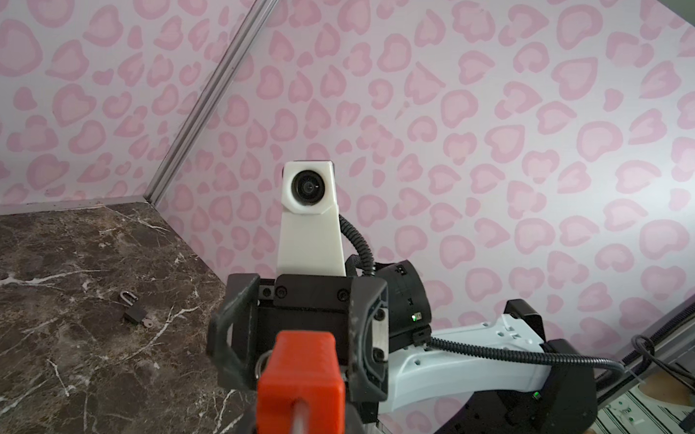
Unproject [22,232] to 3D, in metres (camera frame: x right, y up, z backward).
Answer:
(-0.529, -0.023, -0.459)

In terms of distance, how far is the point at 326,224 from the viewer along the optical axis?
0.723 ft

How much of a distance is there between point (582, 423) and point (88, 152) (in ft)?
2.702

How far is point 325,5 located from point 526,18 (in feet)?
1.298

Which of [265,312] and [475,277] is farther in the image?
[475,277]

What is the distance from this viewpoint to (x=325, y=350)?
0.097 meters

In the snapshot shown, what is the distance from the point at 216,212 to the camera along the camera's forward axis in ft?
2.727

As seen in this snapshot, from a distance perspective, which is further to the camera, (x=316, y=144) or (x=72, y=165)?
(x=316, y=144)

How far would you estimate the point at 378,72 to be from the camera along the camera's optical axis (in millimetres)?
748

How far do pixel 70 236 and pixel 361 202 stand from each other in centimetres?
59.0

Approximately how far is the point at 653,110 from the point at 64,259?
3.487ft

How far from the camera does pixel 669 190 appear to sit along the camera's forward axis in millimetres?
704

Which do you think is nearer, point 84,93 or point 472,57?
point 84,93

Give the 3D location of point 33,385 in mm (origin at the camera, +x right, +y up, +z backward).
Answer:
(-377, -190, -332)

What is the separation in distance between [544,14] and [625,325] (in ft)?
1.914

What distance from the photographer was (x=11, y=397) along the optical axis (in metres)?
0.310

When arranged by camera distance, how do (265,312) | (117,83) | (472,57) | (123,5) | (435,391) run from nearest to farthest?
(265,312), (435,391), (123,5), (117,83), (472,57)

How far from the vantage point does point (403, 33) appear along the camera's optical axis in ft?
2.408

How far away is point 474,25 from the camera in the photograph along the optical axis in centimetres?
71.9

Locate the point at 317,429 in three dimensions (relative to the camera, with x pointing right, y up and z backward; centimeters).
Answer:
(-0.8, -4.7, -7.6)

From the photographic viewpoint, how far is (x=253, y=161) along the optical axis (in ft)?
2.634

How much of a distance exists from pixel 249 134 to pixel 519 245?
644 mm

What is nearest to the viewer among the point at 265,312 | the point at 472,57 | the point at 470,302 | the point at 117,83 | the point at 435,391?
the point at 265,312
